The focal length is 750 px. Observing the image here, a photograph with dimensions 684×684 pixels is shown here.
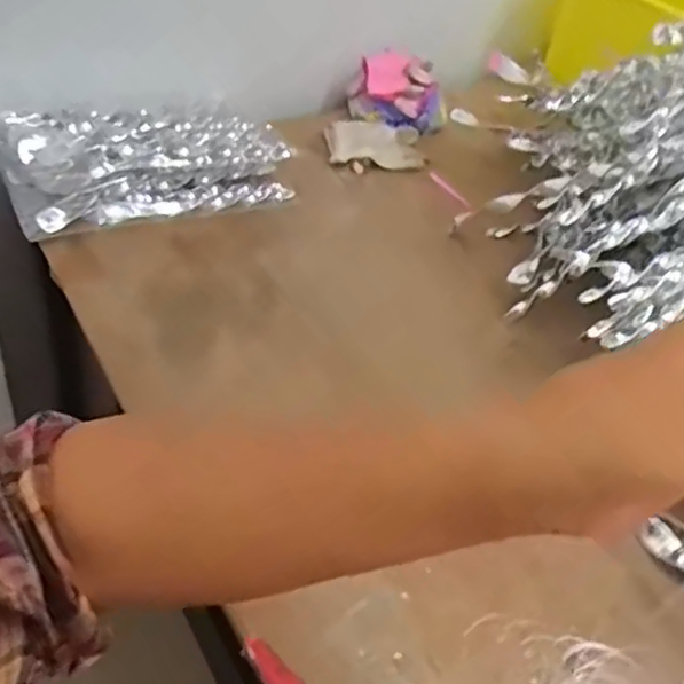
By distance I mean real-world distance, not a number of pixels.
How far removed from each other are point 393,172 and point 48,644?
76.2cm

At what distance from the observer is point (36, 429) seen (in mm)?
291

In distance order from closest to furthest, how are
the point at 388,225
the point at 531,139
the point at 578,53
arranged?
1. the point at 388,225
2. the point at 531,139
3. the point at 578,53

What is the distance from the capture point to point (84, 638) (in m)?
0.28

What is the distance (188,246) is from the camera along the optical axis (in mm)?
759

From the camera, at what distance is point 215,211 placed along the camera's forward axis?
2.707 ft

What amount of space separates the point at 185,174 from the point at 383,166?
0.26 m

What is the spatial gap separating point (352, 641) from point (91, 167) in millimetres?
500

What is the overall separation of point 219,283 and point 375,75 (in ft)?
1.55

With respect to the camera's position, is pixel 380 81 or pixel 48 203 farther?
pixel 380 81

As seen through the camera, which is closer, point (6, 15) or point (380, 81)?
point (6, 15)

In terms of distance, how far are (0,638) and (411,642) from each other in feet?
1.05

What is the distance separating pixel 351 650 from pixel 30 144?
1.773 ft

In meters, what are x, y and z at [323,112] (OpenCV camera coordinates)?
(-0.026, -0.325, 1.051)

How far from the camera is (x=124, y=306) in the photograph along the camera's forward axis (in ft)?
2.31

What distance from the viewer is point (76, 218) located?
2.487ft

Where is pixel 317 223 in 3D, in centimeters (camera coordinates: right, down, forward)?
(-2.7, -12.9, 81.5)

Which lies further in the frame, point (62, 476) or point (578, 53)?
point (578, 53)

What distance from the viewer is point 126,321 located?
27.27 inches

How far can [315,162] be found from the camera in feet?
3.05

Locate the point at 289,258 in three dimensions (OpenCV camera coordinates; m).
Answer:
(-0.054, -0.086, 0.763)

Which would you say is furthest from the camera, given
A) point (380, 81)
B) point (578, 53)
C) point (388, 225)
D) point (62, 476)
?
point (578, 53)

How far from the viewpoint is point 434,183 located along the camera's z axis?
0.95m
